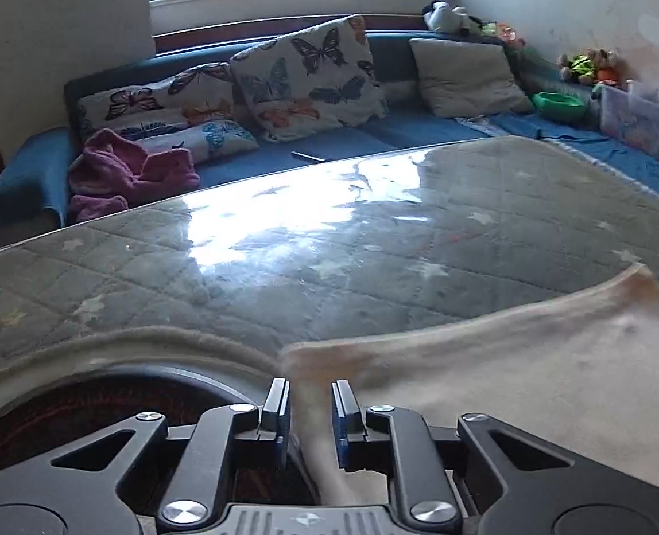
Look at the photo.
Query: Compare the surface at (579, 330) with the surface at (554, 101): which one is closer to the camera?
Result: The surface at (579, 330)
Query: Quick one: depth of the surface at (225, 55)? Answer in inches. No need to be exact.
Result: 64 in
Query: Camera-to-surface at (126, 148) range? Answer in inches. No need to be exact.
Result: 51 in
